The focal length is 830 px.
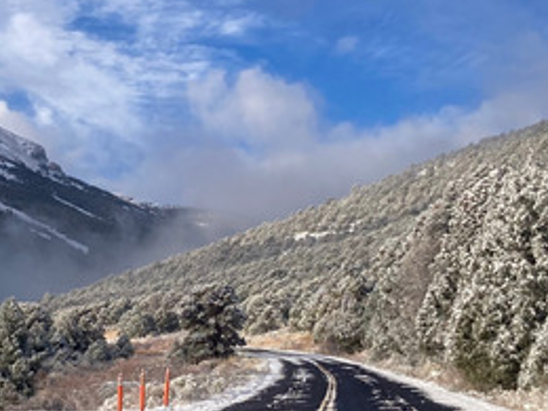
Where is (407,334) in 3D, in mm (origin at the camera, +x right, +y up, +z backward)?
(7859, -7811, -53772)

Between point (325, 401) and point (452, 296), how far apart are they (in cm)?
1772

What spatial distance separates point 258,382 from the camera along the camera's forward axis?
130ft

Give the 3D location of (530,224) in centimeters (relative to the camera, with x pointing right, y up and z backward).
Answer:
(889, -59, -3160)

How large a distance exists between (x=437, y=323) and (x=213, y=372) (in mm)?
12381

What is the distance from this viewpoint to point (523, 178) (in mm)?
34913

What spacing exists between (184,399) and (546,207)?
14676 mm

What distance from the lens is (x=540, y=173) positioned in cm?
3383

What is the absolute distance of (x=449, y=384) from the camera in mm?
39504

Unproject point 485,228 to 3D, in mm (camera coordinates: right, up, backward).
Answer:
(8625, -882, -36893)

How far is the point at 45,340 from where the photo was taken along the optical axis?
58899mm

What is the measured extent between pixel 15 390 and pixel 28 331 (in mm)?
6790

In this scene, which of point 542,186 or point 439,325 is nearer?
point 542,186

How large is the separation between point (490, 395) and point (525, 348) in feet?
10.4

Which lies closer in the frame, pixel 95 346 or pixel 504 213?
pixel 504 213

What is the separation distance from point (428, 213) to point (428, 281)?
606 cm

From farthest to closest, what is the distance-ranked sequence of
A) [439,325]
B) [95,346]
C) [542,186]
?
[95,346] → [439,325] → [542,186]

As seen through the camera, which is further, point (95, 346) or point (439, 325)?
point (95, 346)

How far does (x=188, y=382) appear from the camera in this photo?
36229 millimetres

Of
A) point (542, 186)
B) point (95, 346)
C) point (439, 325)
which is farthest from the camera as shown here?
point (95, 346)

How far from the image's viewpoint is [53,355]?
57381 mm

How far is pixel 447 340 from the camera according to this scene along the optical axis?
39.1m

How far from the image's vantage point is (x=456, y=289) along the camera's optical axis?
43.4 m
